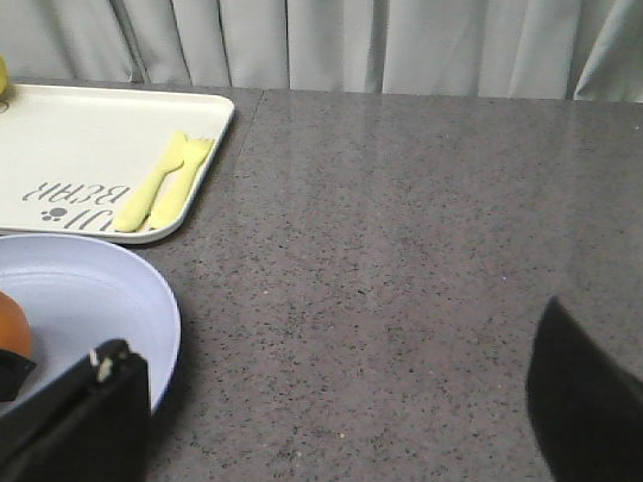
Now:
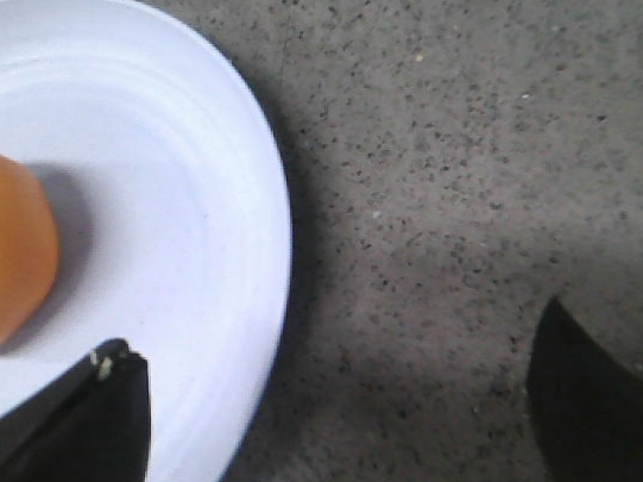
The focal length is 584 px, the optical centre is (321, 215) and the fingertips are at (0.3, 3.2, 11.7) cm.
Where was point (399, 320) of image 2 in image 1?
[232, 418]
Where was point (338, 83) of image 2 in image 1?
[217, 301]
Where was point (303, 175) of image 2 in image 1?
[189, 344]
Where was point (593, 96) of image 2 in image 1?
[353, 316]
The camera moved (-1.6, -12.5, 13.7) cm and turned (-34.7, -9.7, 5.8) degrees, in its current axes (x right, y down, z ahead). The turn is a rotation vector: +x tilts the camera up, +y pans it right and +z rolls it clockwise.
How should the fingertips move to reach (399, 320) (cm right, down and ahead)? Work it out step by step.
In image 1: (232, 418)
Lens distortion: small
Corrected for the turn = (232, 418) rotated by (34.7, 9.7, -5.8) degrees = (337, 55)
Disparity in y = 55 - 320 = -265 px
Pixels from centre = 55 - 215 = -160 px
Depth = (focal length * move down - pixels from centre * move ahead) / disparity = (584 * (-12.5) - (-160) * 13.7) / (-265) = (-7300 - (-2192)) / (-265) = -5108 / (-265) = 19.3 cm
Right of the camera = (x - centre x) * depth / focal length = (399 - 321) * 19.3 / 584 = 2.6 cm
Down from the camera = (y - centre y) * depth / focal length = (320 - 215) * 19.3 / 584 = 3.5 cm
From the fingertips = (right, down, depth) - fingertips = (2.6, 3.5, 19.3) - (0.3, 3.2, 11.7) = (2.3, 0.3, 7.6) cm
Between the fingers? no
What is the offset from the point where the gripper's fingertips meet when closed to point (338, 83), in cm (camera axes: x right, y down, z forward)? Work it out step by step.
In image 1: (217, 301)
Lens distortion: small
Corrected for the turn = (217, 301) rotated by (34.7, 9.7, -5.8) degrees = (305, -66)
Disparity in y = -66 - 83 = -149 px
Pixels from centre = -66 - 215 = -281 px
Depth = (focal length * move down - pixels from centre * move ahead) / disparity = (584 * (-12.5) - (-281) * 13.7) / (-149) = (-7300 - (-3849.7)) / (-149) = -3450.3 / (-149) = 23.2 cm
Right of the camera = (x - centre x) * depth / focal length = (338 - 321) * 23.2 / 584 = 0.7 cm
Down from the camera = (y - centre y) * depth / focal length = (83 - 215) * 23.2 / 584 = -5.2 cm
From the fingertips = (right, down, depth) - fingertips = (0.7, -5.2, 23.2) - (0.3, 3.2, 11.7) = (0.4, -8.4, 11.5) cm
Between the fingers? no
